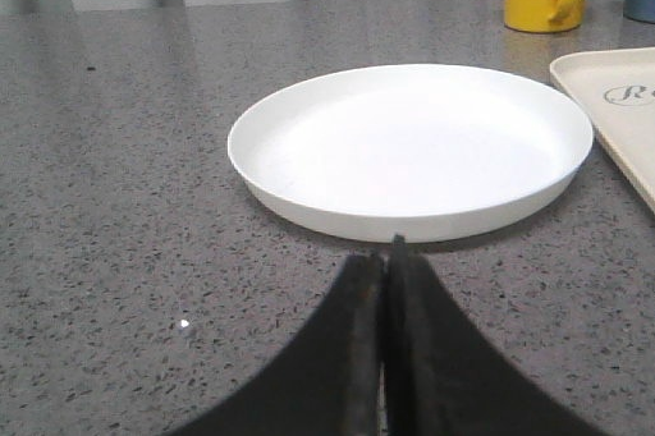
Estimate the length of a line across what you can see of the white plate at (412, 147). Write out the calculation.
Physical size ≈ 17.3 cm
Opposite edges: (227, 153), (589, 153)
Size in pixels = 589 - 227 = 362 px
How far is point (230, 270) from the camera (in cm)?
25.5
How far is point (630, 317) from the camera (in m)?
0.219
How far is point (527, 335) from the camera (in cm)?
21.4
